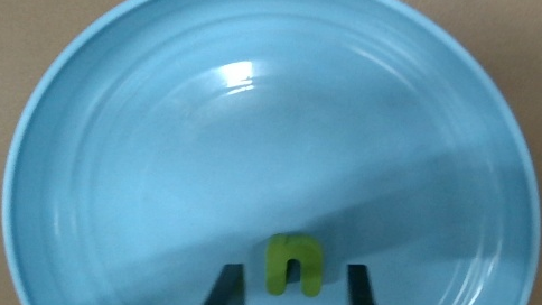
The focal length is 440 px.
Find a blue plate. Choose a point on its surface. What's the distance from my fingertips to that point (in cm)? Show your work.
Where the fingertips would meet: at (294, 288), depth ~ 16.4 cm
Blue plate: at (240, 107), depth ~ 16.9 cm
Ahead = object depth - fingertip depth = 16.9 - 16.4 = 0.5 cm
Right of the fingertips ~ -2.1 cm
Down from the fingertips ~ -6.9 cm
Distance = sqrt(ahead**2 + right**2 + down**2) = sqrt(0.5**2 + (-2.1)**2 + (-6.9)**2) = 7.2 cm
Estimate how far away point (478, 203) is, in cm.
16.7
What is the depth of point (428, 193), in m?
0.17
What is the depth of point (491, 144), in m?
0.16
